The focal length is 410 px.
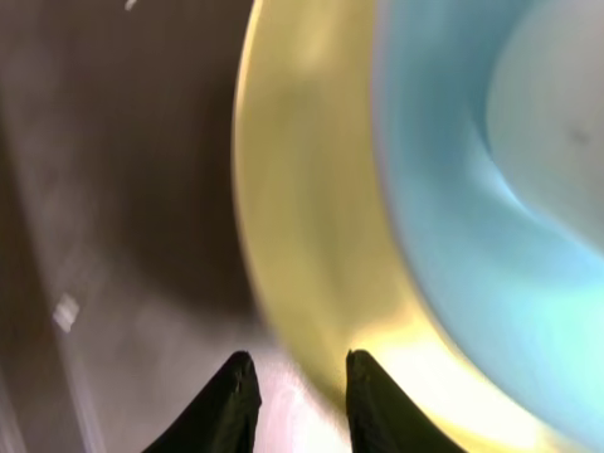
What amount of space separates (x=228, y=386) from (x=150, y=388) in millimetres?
56

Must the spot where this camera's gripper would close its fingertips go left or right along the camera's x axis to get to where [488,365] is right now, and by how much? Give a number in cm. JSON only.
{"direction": "right", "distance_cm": 5.0}

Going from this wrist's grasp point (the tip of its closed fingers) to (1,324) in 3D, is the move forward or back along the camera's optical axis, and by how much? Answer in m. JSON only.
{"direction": "forward", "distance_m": 0.020}

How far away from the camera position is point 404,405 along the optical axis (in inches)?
2.61

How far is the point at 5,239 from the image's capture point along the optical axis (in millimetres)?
111

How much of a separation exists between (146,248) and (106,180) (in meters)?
0.021

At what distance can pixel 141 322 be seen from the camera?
0.375ft

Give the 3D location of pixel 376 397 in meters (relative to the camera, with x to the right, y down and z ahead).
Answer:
(0.013, 0.029, 0.070)

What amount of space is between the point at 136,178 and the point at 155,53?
0.032 metres

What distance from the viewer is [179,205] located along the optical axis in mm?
108

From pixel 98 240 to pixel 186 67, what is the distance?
0.052 meters

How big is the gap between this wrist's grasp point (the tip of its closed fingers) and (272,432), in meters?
0.036

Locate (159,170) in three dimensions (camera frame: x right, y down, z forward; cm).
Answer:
(-3.7, -1.5, 10.6)

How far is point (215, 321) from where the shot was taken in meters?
0.113

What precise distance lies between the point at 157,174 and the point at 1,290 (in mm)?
58

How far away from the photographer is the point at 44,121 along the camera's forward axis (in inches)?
4.11

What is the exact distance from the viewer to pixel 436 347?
0.104 m

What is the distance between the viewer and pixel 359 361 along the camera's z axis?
0.085 metres

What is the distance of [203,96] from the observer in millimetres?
102

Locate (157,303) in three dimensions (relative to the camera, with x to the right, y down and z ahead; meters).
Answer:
(-0.040, 0.022, 0.113)

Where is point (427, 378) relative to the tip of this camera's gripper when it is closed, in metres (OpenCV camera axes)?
(0.035, 0.005, 0.010)
